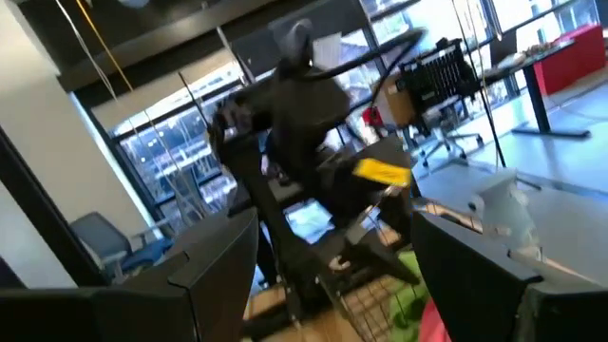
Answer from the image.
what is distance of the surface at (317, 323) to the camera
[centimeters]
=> The surface at (317, 323) sits about 63.9cm away.
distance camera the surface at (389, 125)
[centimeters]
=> It's roughly 252.3cm from the lens.
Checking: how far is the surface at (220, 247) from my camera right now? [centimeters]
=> It's 7.5cm away.
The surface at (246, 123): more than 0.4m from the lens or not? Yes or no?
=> No.
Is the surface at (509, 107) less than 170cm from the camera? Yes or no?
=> No.
